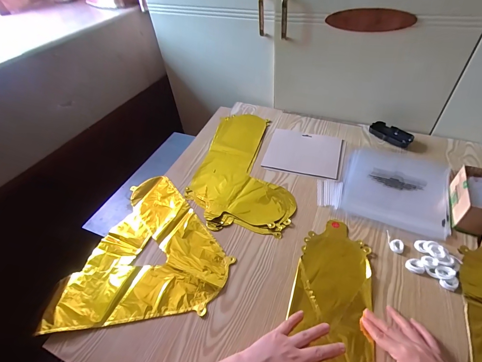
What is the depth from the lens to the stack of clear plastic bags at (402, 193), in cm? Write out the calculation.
Edge pixels: (343, 178), (449, 204)
True size across the line of sight: about 25.4 cm
Size in pixels = sqrt((449 - 343)^2 + (204 - 178)^2) = 109 px
Focal length: about 260 px
Distance from the camera = focal length * true size / size in pixels = 260 * 25.4 / 109 = 60.6 cm
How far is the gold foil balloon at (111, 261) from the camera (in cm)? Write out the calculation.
Edge pixels: (162, 176), (40, 334)
True size across the line of sight: about 42.4 cm
Size in pixels = sqrt((162 - 40)^2 + (334 - 176)^2) = 200 px
Distance from the camera = focal length * true size / size in pixels = 260 * 42.4 / 200 = 55.1 cm
